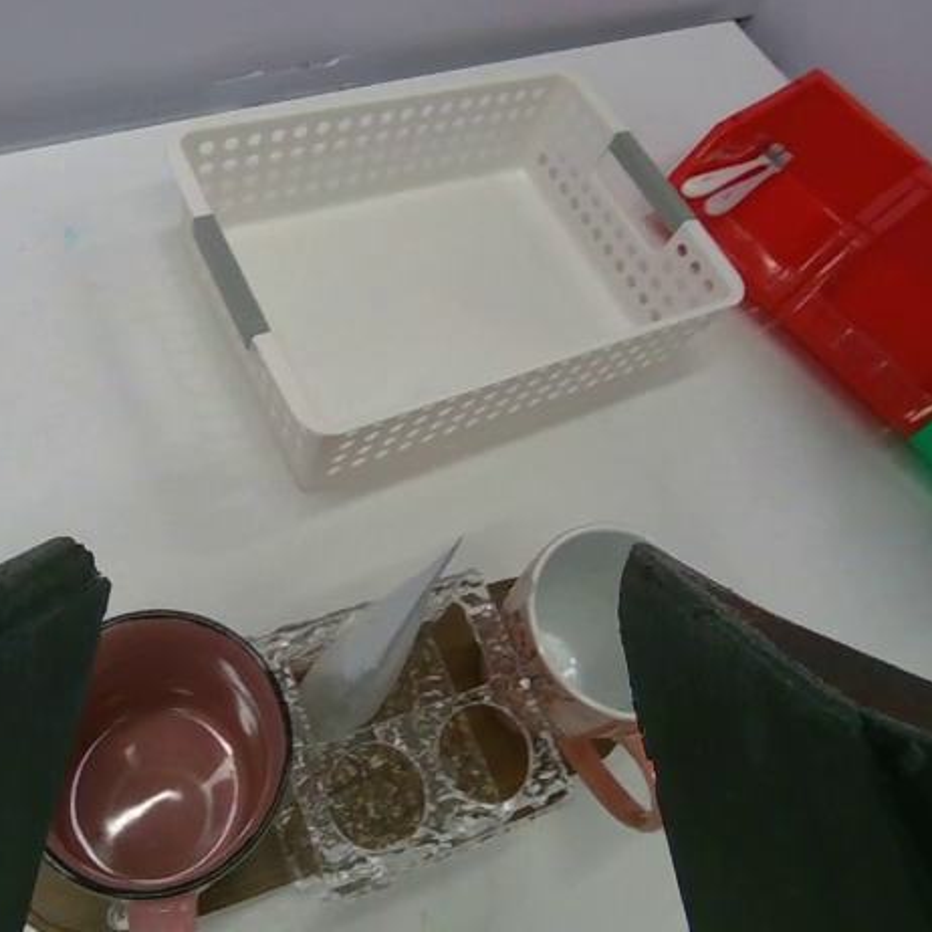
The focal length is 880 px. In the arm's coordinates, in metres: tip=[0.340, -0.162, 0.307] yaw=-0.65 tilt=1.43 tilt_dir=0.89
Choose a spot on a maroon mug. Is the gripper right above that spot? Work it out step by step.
Maroon mug: pixel (184, 741)
Where the gripper would land: (261, 760)
Error right in the picture ≈ -0.026 m
Error up in the picture ≈ 0.021 m
Picture right, in the arm's axes = (cos(yaw), sin(yaw)) = (cos(-0.65), sin(-0.65)) = (0.796, -0.605)
Picture up, in the arm's axes = (-sin(yaw), cos(yaw)) = (0.605, 0.796)
Move = error right × picture right + error up × picture up = -0.026 × (0.796, -0.605) + 0.021 × (0.605, 0.796) = (-0.008, 0.032) m
New position = tip + move = (0.340, -0.162) + (-0.008, 0.032) = (0.332, -0.130) m
Length of the move = √((-0.008)² + 0.032²) = 0.033 m
Lined up (within 0.02 m)? 0.033 ≥ 0.02, so no
